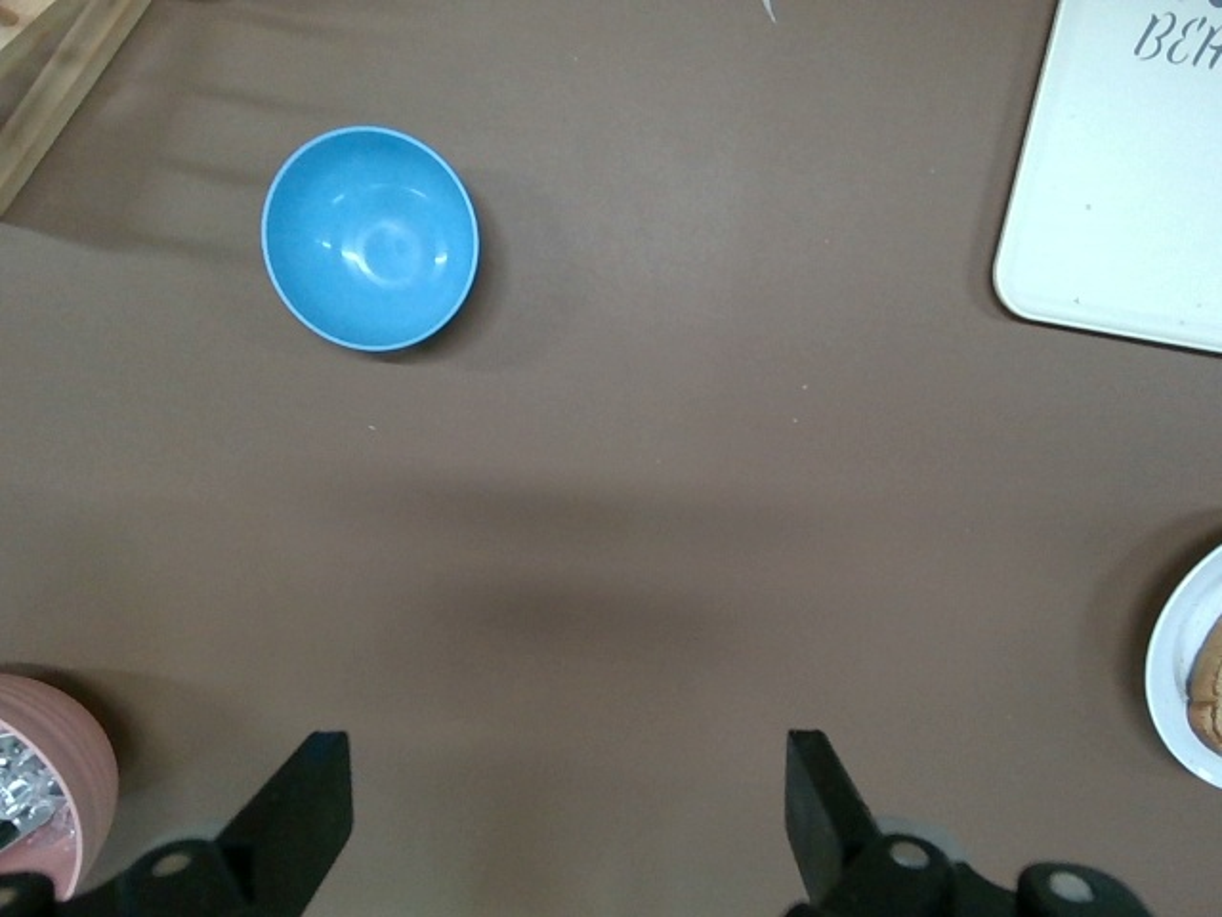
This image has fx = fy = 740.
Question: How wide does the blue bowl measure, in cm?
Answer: Just about 13.3 centimetres.

